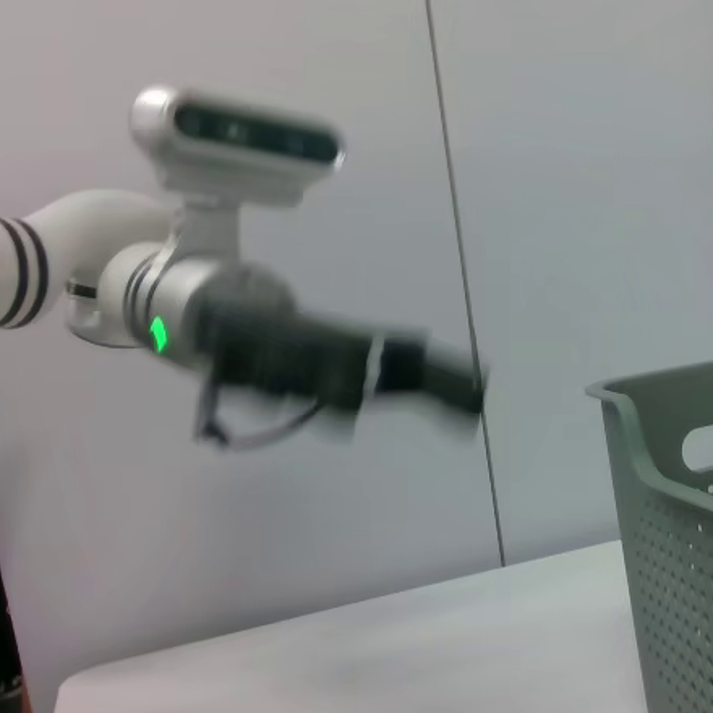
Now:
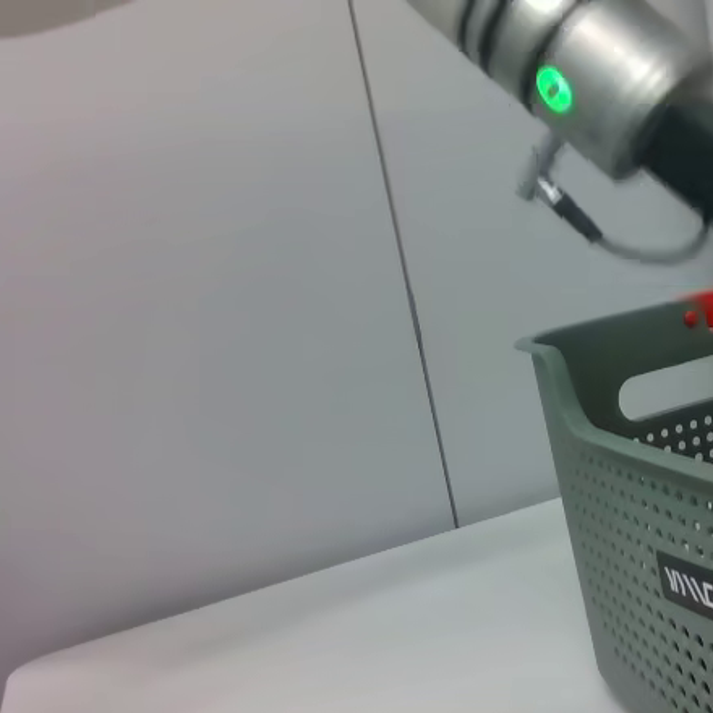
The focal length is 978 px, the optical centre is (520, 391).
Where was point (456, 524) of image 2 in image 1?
[503, 562]
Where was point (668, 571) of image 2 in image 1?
out of view
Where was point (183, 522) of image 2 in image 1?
[240, 544]
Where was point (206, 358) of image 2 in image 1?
hidden
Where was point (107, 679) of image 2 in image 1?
[159, 694]
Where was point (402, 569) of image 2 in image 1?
[450, 604]
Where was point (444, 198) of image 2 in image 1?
[513, 242]
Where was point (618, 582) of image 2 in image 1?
[678, 632]
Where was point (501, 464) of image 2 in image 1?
[551, 506]
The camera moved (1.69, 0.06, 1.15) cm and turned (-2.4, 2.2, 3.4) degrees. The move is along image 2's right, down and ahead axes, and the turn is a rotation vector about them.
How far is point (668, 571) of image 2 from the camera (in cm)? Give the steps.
Match in image 1: out of view, so can't triangulate
Depth ≈ 41.1 cm
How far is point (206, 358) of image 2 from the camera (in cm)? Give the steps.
Match in image 1: hidden, so can't triangulate
Depth ≈ 81.1 cm
